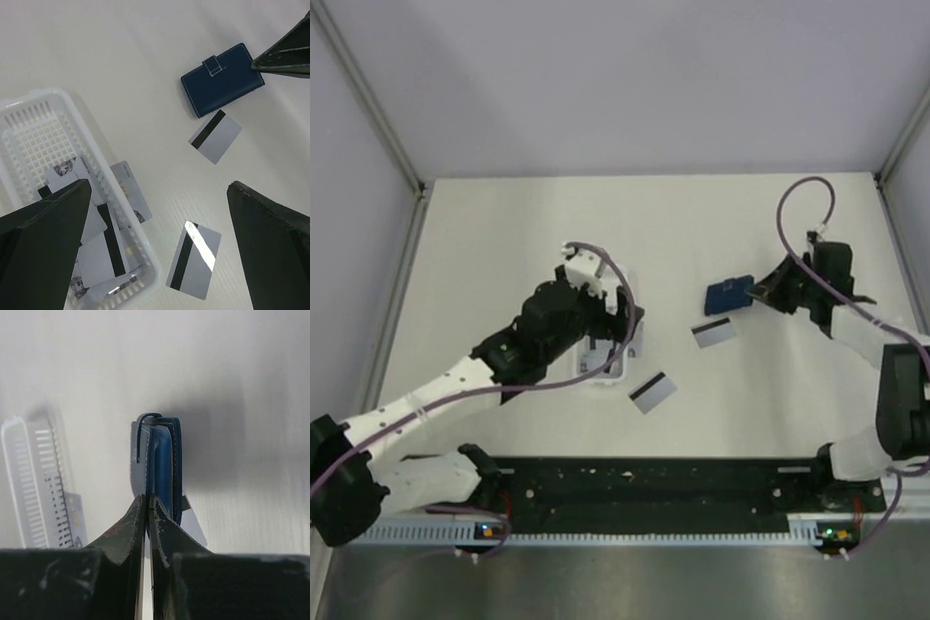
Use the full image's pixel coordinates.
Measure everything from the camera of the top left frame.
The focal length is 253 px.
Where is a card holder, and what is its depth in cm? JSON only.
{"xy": [223, 77], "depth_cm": 36.8}
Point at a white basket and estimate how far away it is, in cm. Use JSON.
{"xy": [24, 106], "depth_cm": 30.9}
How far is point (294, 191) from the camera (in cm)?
39.0
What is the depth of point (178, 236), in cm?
32.9
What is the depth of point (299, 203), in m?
0.384
